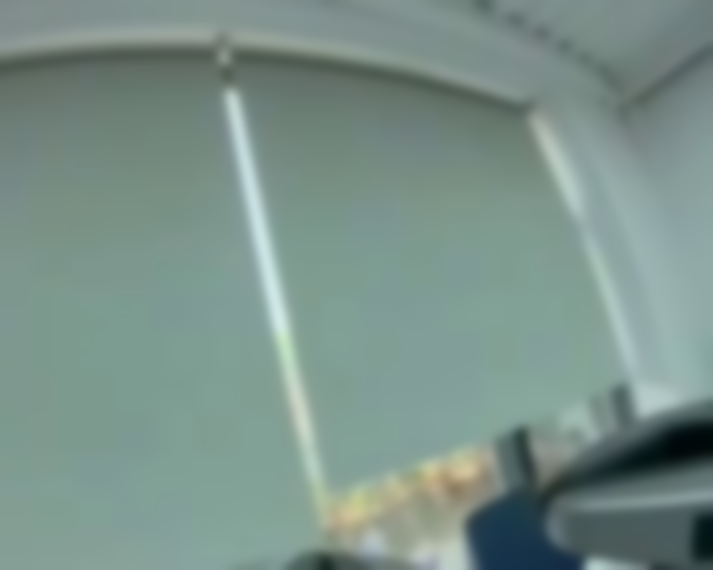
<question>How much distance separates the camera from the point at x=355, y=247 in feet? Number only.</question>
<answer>4.8</answer>
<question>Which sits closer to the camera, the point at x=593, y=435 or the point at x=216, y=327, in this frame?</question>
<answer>point at x=216, y=327</answer>
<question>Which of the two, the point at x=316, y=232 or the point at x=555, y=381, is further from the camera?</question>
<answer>point at x=555, y=381</answer>
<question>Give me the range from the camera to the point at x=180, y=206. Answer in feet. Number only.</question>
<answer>4.1</answer>
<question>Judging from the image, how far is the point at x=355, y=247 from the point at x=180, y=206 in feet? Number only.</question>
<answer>2.1</answer>
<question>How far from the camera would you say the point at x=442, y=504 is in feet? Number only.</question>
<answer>4.5</answer>
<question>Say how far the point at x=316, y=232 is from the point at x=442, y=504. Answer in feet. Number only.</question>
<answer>3.8</answer>
